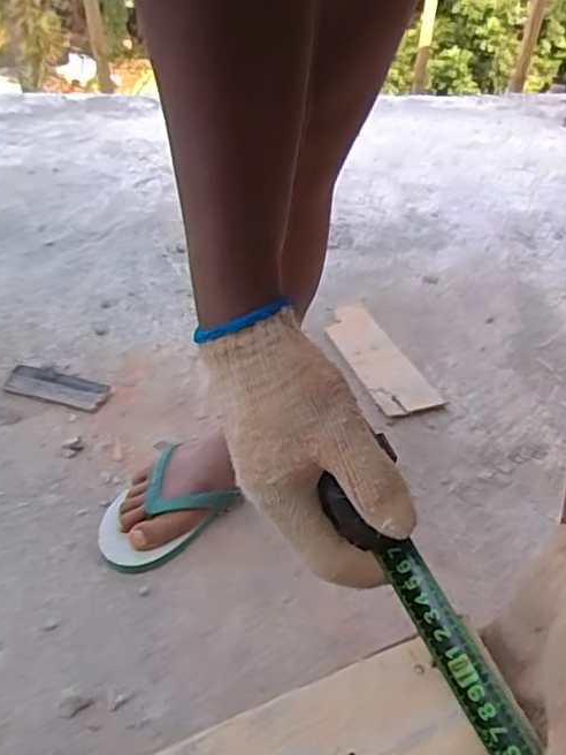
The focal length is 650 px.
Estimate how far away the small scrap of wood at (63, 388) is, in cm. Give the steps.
Opposite edges: (8, 374), (107, 400)
Real size ≈ 14.9 cm
Size in pixels = sqrt((107 - 8)^2 + (400 - 374)^2) = 102 px
Depth = focal length * real size / size in pixels = 650 * 14.9 / 102 = 95.0 cm
